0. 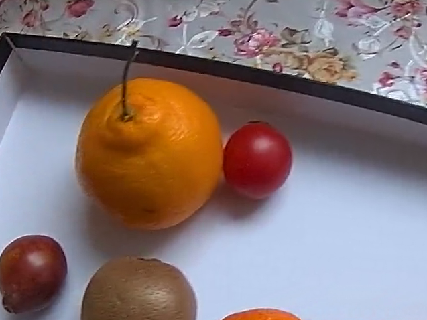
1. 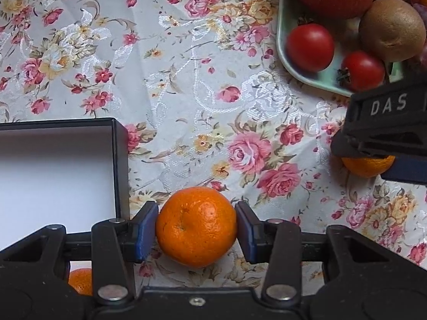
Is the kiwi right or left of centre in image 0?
left

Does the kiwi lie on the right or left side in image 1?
right

